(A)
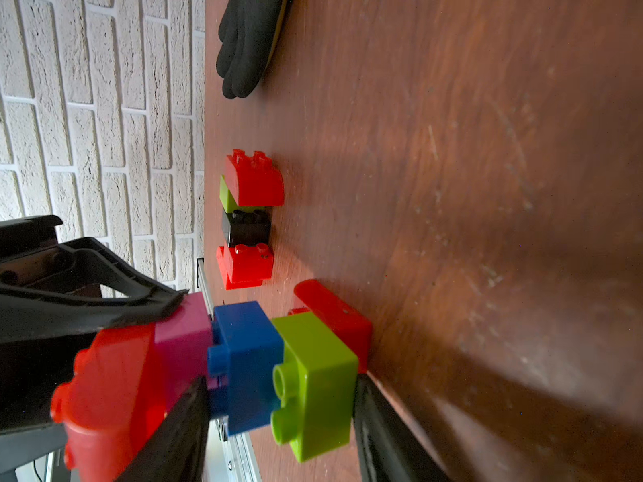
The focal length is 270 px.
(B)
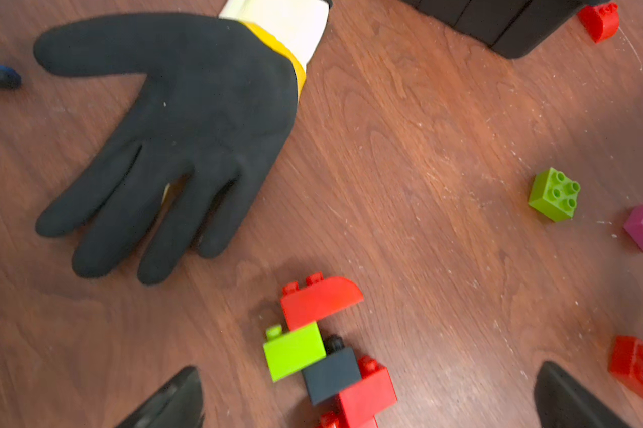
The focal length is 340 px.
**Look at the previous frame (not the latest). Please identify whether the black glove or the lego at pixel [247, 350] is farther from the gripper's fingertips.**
The black glove

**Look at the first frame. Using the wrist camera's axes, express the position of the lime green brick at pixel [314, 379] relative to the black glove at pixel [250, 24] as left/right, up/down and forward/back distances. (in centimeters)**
2.9 centimetres right, 15.8 centimetres down, 7.9 centimetres back

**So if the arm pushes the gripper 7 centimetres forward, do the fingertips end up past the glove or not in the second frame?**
No

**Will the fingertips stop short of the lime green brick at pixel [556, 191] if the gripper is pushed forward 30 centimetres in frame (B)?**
No

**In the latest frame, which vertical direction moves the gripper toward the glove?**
Up

